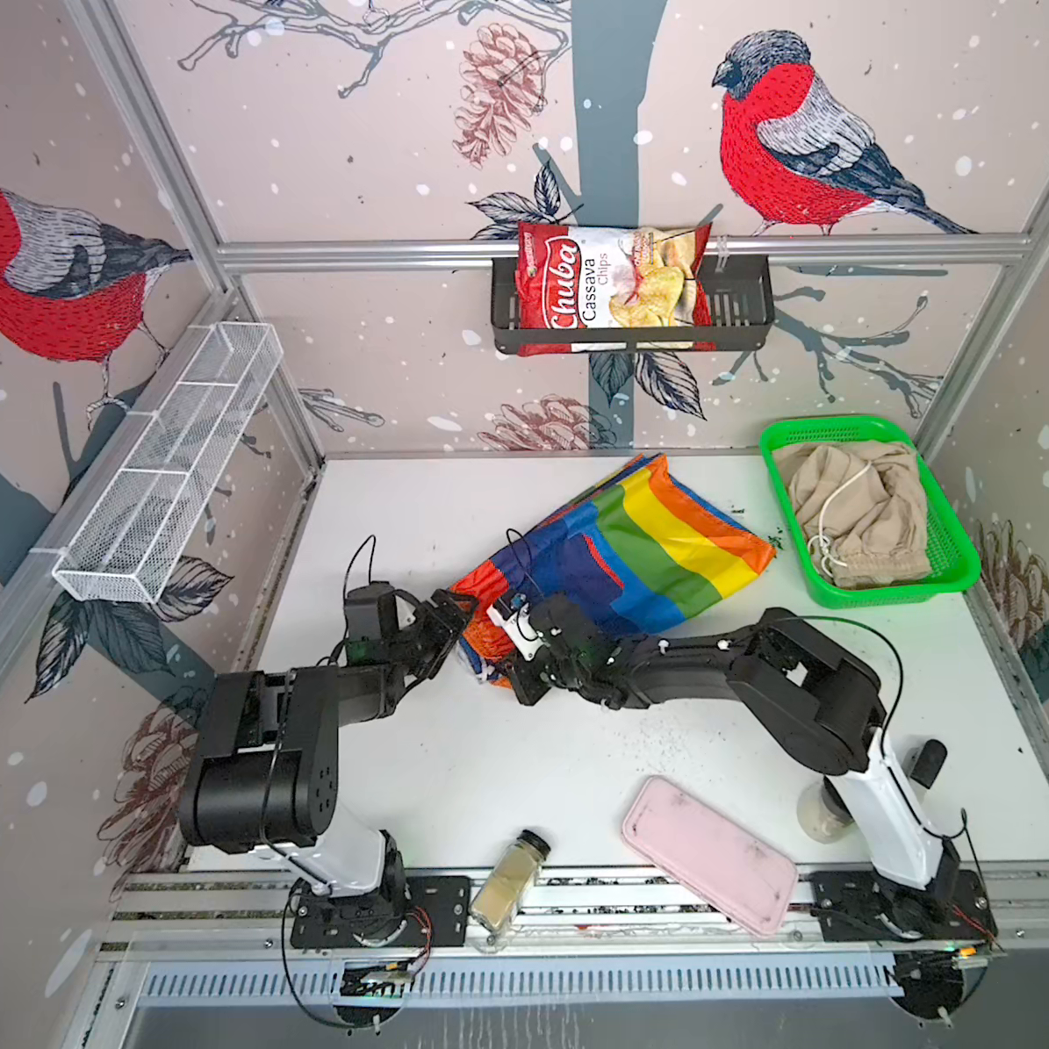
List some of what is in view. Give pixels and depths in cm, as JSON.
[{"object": "white wire mesh shelf", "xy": [125, 548], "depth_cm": 71.4}]
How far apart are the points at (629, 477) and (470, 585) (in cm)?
35.7
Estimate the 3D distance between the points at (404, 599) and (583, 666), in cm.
23.7
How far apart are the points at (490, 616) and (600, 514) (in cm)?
29.7
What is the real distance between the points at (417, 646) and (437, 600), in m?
0.079
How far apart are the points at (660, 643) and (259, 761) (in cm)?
38.8
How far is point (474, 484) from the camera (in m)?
1.202
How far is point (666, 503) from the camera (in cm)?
115.1
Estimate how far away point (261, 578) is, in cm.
111.2
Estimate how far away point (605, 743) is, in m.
0.881
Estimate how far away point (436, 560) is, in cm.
108.6
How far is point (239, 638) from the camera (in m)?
1.038
